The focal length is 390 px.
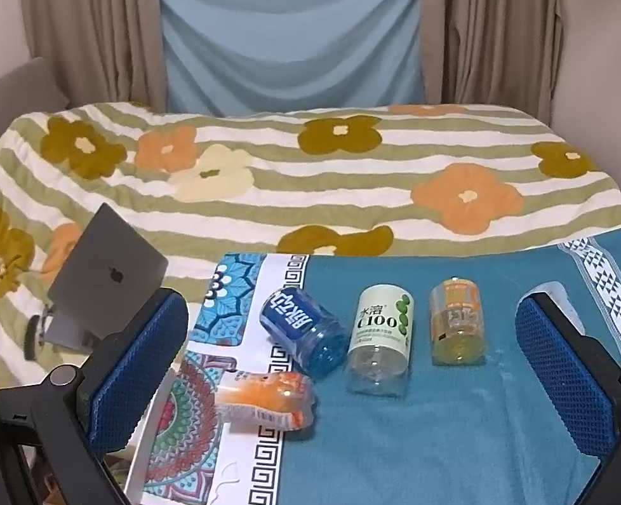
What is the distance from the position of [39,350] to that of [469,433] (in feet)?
2.64

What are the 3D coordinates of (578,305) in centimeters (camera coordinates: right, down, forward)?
(34.4, 8.5, 42.4)

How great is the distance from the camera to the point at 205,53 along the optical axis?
1.45m

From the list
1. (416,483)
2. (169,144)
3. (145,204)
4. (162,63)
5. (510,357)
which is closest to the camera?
(416,483)

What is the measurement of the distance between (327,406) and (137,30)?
1520 millimetres

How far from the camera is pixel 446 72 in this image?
1415mm

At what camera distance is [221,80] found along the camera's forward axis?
1541 mm

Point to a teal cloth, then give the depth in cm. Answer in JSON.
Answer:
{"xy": [420, 465], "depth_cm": 32.2}

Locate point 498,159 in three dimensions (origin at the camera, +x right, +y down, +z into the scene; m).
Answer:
(0.545, -0.258, 1.021)

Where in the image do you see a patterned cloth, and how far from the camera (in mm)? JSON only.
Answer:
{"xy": [192, 427], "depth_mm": 371}

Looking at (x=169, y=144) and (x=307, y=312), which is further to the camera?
(x=169, y=144)

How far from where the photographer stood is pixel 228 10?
52.59 inches

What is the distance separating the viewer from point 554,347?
0.08m

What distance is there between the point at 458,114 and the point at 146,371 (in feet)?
4.57

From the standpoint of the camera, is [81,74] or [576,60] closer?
[576,60]

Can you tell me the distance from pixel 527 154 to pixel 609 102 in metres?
0.39

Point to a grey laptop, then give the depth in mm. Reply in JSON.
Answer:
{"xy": [107, 278], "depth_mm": 696}

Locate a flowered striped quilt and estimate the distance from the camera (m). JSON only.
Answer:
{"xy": [294, 179], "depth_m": 1.039}

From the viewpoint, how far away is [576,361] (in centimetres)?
7.4

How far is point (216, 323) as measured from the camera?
18.86 inches

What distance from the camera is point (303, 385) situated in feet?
1.15
